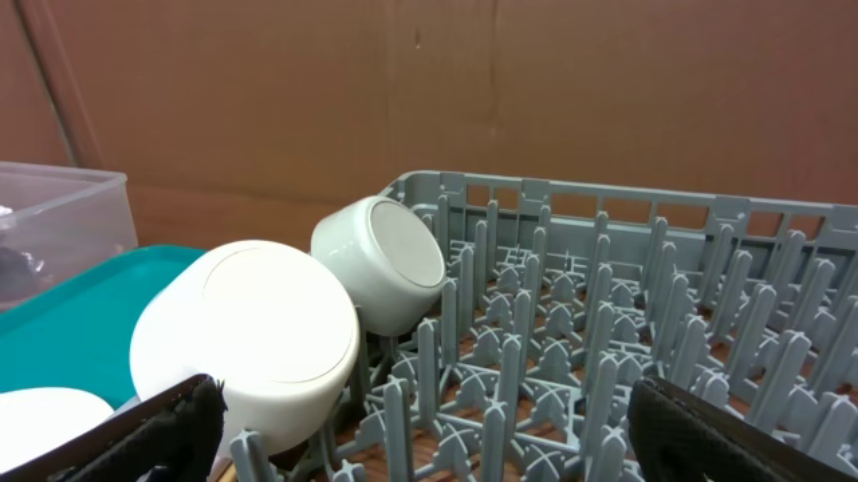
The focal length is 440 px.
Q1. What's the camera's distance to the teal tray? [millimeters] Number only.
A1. 410

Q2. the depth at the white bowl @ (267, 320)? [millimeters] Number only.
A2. 221

